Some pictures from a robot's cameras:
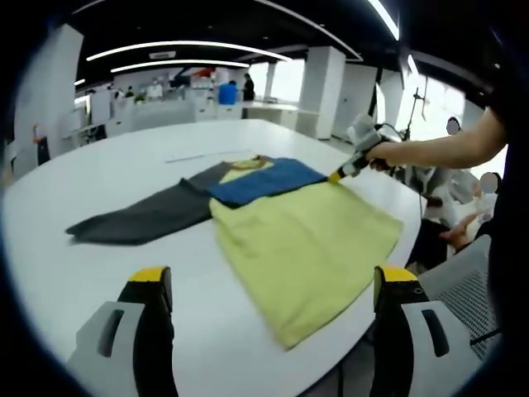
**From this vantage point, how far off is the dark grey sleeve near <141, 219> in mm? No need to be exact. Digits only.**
241

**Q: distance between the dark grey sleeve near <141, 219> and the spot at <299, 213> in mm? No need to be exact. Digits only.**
291

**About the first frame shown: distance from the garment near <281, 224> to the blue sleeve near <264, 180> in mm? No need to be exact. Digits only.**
141

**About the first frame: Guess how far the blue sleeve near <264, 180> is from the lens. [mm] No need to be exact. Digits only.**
403

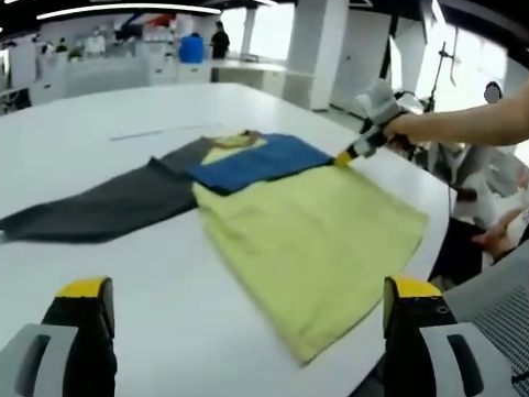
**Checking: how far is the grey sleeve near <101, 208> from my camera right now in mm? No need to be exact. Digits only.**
253

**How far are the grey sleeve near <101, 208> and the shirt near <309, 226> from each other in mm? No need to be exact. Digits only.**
278

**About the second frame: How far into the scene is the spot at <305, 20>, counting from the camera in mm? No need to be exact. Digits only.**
3479

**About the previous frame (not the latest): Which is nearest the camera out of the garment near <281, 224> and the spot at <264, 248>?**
spot at <264, 248>

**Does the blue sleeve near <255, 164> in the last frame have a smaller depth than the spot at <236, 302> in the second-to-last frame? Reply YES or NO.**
NO

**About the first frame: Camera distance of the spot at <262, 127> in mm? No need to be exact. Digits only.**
965

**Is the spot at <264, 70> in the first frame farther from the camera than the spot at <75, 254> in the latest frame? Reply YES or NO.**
YES

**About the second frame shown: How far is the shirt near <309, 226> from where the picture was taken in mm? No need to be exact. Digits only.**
306

